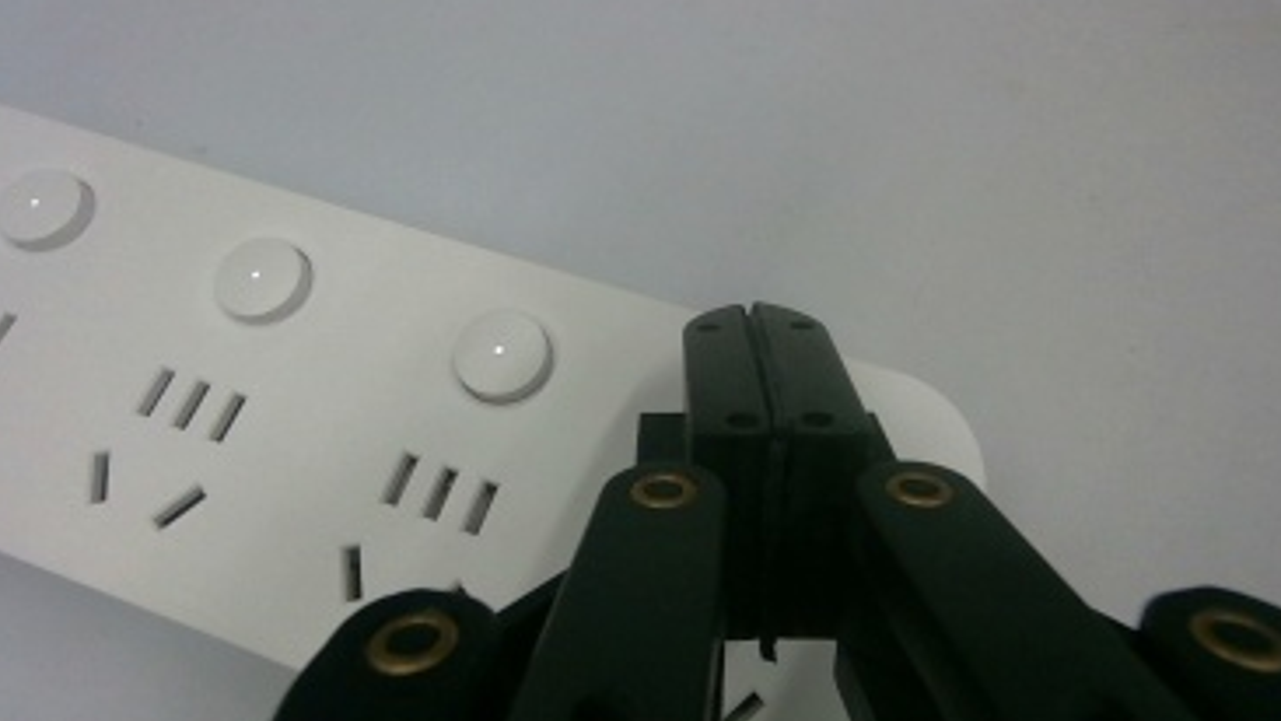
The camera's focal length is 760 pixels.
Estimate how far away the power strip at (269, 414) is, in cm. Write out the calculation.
Actual size: about 6.8 cm
Edges: (204, 633), (331, 207)
Size in the image = sqrt((331 - 204)^2 + (633 - 207)^2) = 445 px
Depth = focal length * actual size / size in the image = 760 * 6.8 / 445 = 11.6 cm
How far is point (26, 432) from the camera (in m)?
0.11
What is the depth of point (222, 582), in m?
0.11
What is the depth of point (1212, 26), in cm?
17.2
